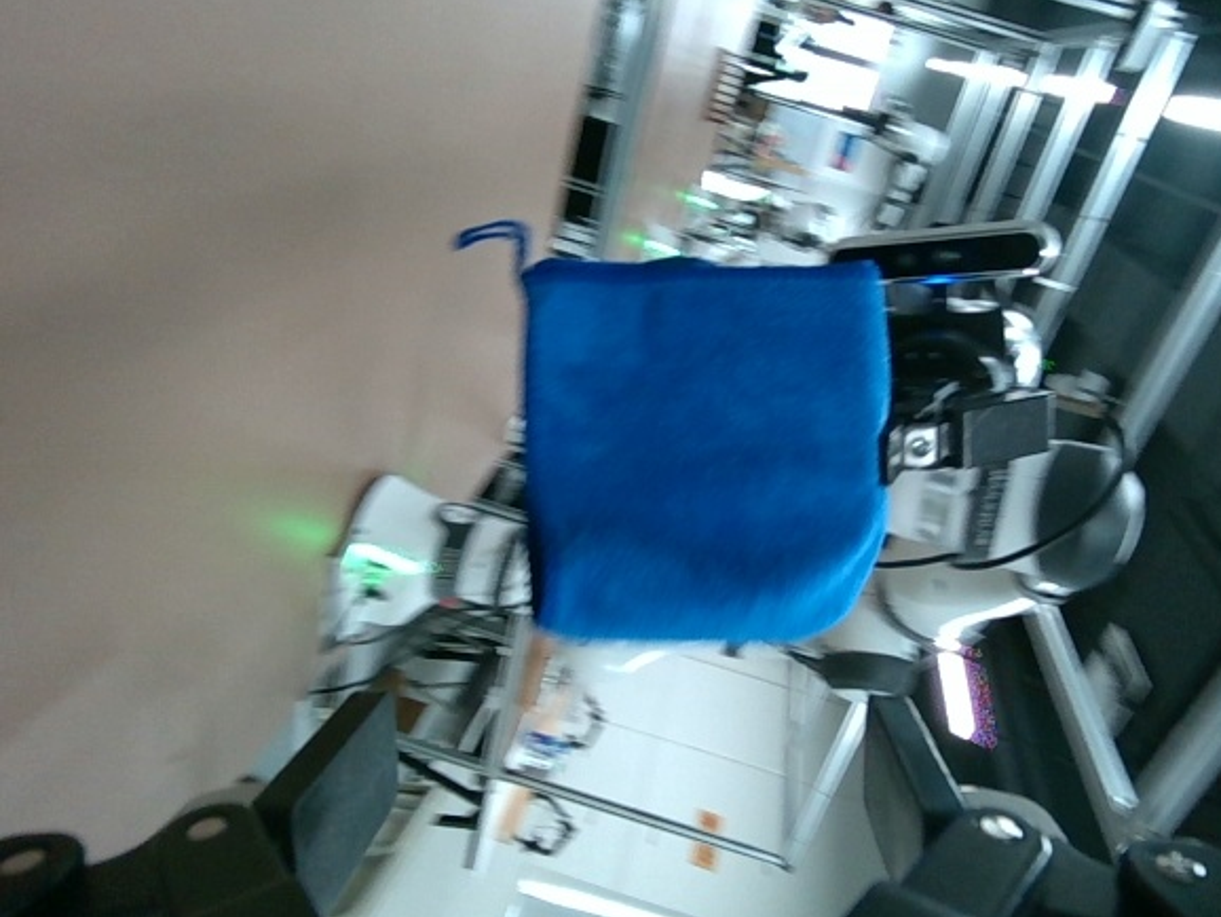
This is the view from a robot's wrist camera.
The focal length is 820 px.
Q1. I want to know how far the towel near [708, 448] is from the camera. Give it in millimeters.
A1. 204 mm

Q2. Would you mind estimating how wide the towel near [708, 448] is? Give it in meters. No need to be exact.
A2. 0.09 m

